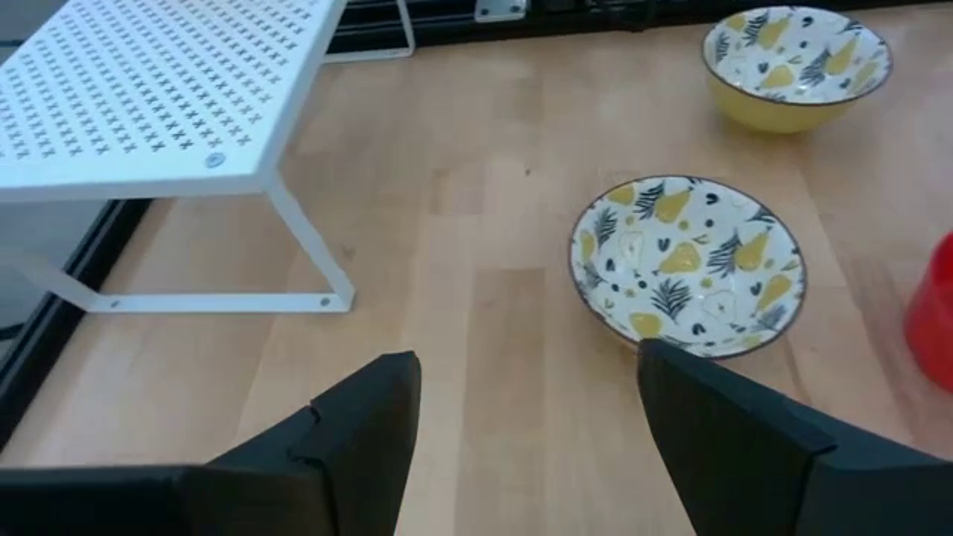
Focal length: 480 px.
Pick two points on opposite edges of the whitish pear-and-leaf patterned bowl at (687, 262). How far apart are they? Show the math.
Actual size ≈ 12.0 cm
Edge pixels: (570, 240), (804, 288)
Size in the image = √((804 - 570)² + (288 - 240)²) = 239 px
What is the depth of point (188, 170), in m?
0.225
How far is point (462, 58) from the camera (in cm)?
48.4
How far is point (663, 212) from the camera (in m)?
0.301
